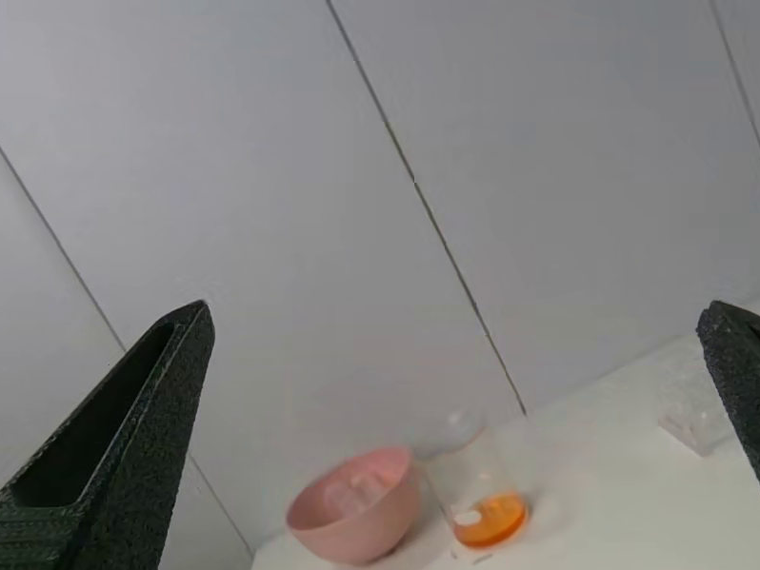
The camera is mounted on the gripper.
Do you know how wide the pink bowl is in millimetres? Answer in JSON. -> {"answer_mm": 130}
